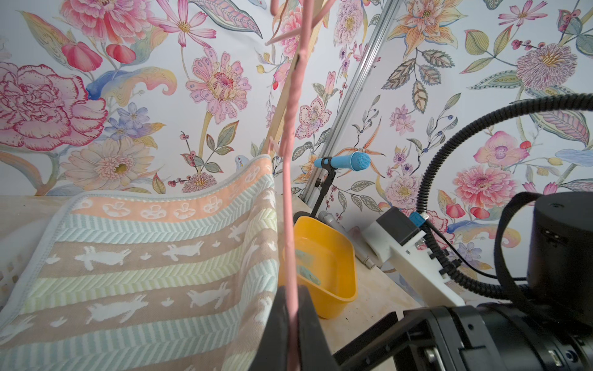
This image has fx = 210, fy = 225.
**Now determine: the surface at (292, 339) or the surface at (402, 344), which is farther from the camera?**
The surface at (402, 344).

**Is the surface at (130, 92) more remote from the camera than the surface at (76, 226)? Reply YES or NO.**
YES.

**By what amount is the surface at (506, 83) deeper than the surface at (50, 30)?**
0.233 m.

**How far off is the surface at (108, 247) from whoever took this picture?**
0.254 m.

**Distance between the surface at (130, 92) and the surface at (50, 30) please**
0.113 m.

